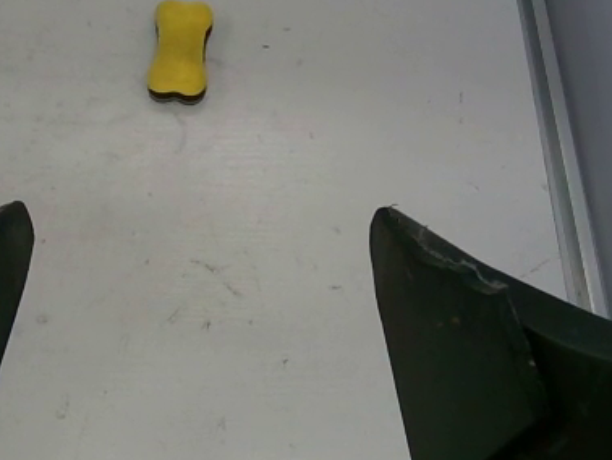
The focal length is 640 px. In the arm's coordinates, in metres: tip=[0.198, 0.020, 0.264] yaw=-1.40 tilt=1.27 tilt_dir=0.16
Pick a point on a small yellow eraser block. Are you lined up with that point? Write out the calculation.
Small yellow eraser block: pixel (177, 76)
Going straight down, the gripper lands at: (204, 334)
Gap right in the image ~ -0.020 m
Gap up in the image ~ 0.164 m
Image right, in the arm's axes = (cos(yaw), sin(yaw)) = (cos(-1.40), sin(-1.40)) = (0.170, -0.985)
Image up, in the arm's axes = (-sin(yaw), cos(yaw)) = (0.985, 0.170)
Move = gap right * image right + gap up * image up = -0.020 * (0.170, -0.985) + 0.164 * (0.985, 0.170) = (0.158, 0.048) m
New position = tip + move = (0.198, 0.020) + (0.158, 0.048) = (0.356, 0.068) m
Distance to move = sqrt(0.158**2 + 0.048**2) = 0.165 m
Lined up (within 0.02 m)? 0.165 >= 0.02, so no
